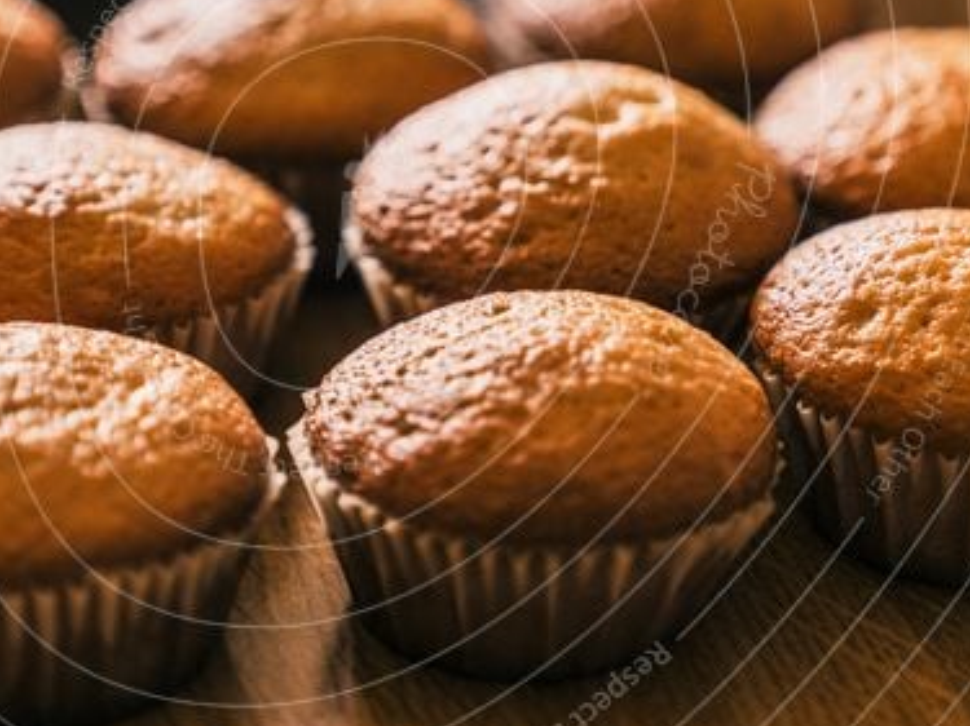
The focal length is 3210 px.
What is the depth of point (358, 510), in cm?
48.1
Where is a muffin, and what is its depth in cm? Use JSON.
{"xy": [539, 479], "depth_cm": 47.0}
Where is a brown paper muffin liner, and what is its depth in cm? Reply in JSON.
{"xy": [521, 587], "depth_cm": 47.4}
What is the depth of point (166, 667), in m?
0.476
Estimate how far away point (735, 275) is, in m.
0.543
